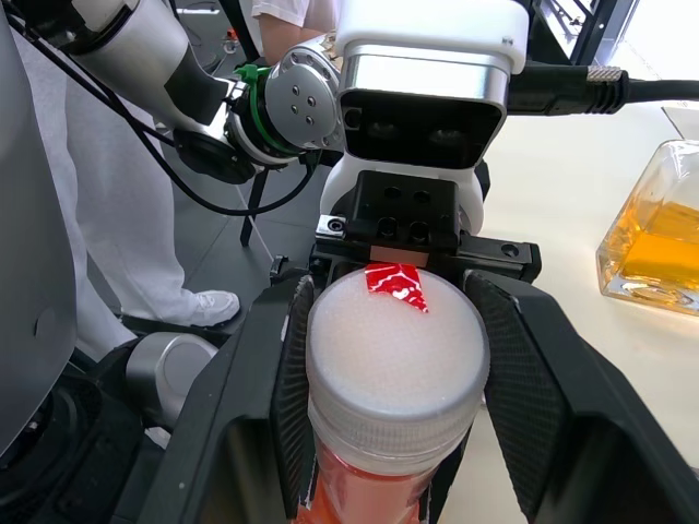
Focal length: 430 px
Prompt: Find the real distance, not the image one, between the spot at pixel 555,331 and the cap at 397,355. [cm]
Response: 2.8 cm

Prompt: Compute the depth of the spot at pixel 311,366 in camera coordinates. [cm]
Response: 8.2 cm

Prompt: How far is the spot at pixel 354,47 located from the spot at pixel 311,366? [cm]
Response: 7.0 cm

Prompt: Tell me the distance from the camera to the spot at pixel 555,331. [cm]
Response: 6.9 cm

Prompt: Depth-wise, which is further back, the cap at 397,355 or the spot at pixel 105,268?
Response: the spot at pixel 105,268

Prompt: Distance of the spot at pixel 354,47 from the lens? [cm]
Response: 9.6 cm

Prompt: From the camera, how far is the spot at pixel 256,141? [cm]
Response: 28.5 cm

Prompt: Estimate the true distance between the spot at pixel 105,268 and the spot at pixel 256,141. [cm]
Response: 77.3 cm

